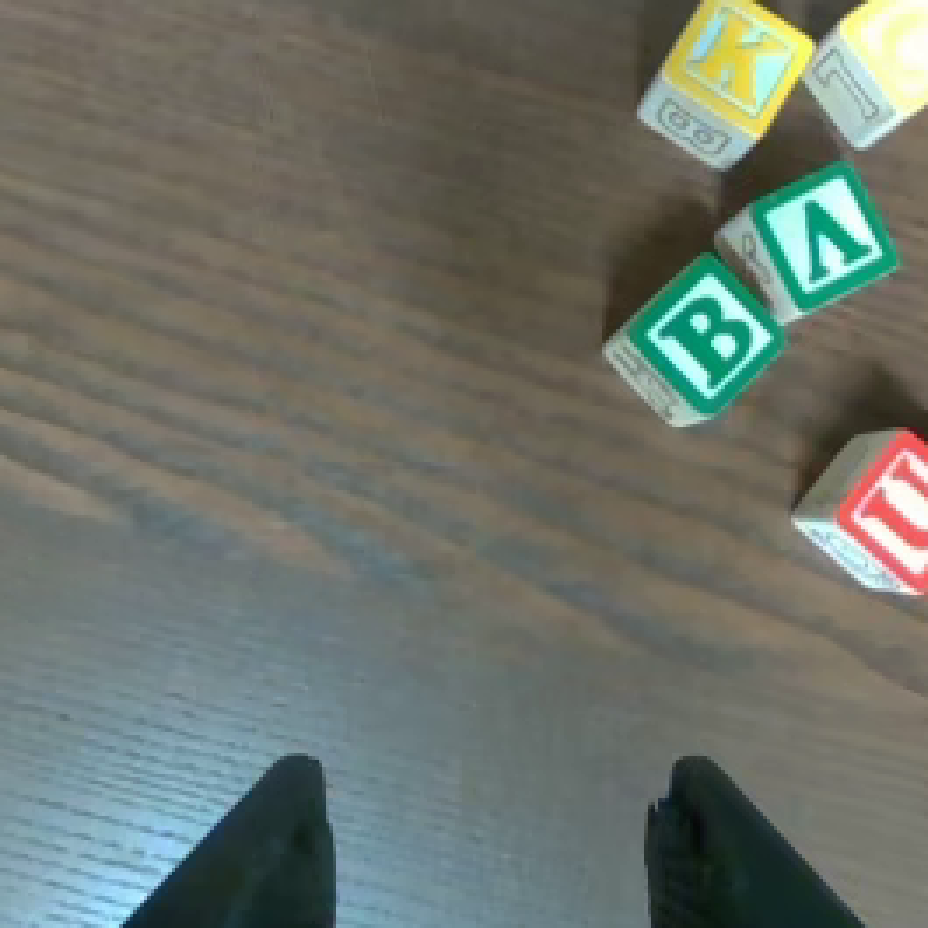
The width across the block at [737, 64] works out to 2.9 cm.
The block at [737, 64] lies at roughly 28.1 cm from the camera.
